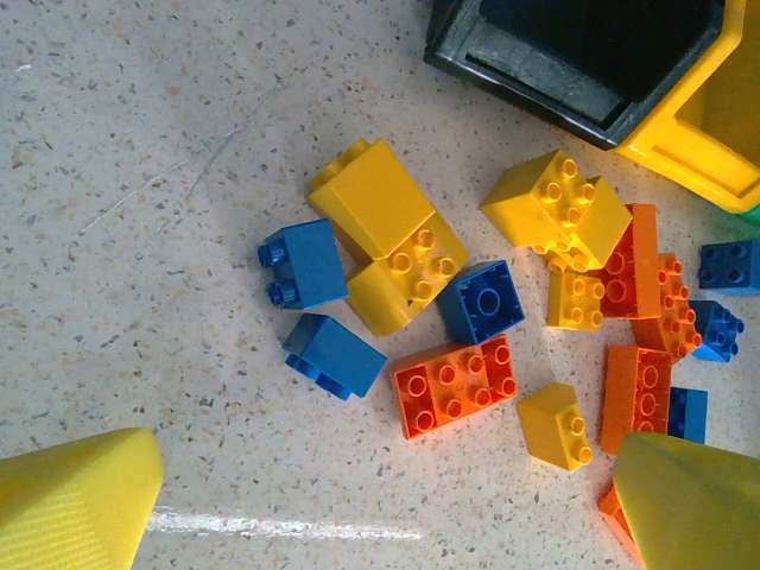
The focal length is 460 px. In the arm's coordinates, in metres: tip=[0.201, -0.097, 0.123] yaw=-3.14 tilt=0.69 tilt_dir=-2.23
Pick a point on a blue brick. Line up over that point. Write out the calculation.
Blue brick: pixel (325, 350)
Going straight down, the gripper lands at: (264, 378)
Gap right in the image ≈ 0.016 m
Gap up in the image ≈ 0.013 m
Image right, in the arm's axes = (cos(yaw), sin(yaw)) = (cos(-3.14), sin(-3.14)) = (-1.000, -0.002)
Image up, in the arm's axes = (-sin(yaw), cos(yaw)) = (0.002, -1.000)
Move = gap right * image right + gap up * image up = 0.016 * (-1.000, -0.002) + 0.013 * (0.002, -1.000) = (-0.016, -0.013) m
Goal = tip + move = (0.201, -0.097) + (-0.016, -0.013) = (0.185, -0.110) m
Length of the move = sqrt((-0.016)^2 + (-0.013)^2) = 0.021 m
Lined up before the move (within 0.02 m)? 0.021 >= 0.02, so no
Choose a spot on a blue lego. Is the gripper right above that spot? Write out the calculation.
Blue lego: pixel (302, 252)
Going straight down, the gripper lands at: (264, 378)
Gap right in the image ≈ 0.007 m
Gap up in the image ≈ 0.050 m
Image right, in the arm's axes = (cos(yaw), sin(yaw)) = (cos(-3.14), sin(-3.14)) = (-1.000, -0.002)
Image up, in the arm's axes = (-sin(yaw), cos(yaw)) = (0.002, -1.000)
Move = gap right * image right + gap up * image up = 0.007 * (-1.000, -0.002) + 0.050 * (0.002, -1.000) = (-0.007, -0.050) m
Goal = tip + move = (0.201, -0.097) + (-0.007, -0.050) = (0.194, -0.147) m
Length of the move = sqrt((-0.007)^2 + (-0.050)^2) = 0.050 m
Lined up (within 0.02 m)? 0.050 >= 0.02, so no
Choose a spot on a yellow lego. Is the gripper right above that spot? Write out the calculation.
Yellow lego: pixel (552, 422)
Going straight down, the gripper lands at: (264, 378)
Gap right in the image ≈ 0.137 m
Gap up in the image ≈ -0.027 m
Image right, in the arm's axes = (cos(yaw), sin(yaw)) = (cos(-3.14), sin(-3.14)) = (-1.000, -0.002)
Image up, in the arm's axes = (-sin(yaw), cos(yaw)) = (0.002, -1.000)
Move = gap right * image right + gap up * image up = 0.137 * (-1.000, -0.002) + (-0.027) * (0.002, -1.000) = (-0.137, 0.027) m
Goal = tip + move = (0.201, -0.097) + (-0.137, 0.027) = (0.064, -0.070) m
Length of the move = sqrt((-0.137)^2 + 0.027^2) = 0.140 m
Lined up (within 0.02 m)? 0.140 >= 0.02, so no
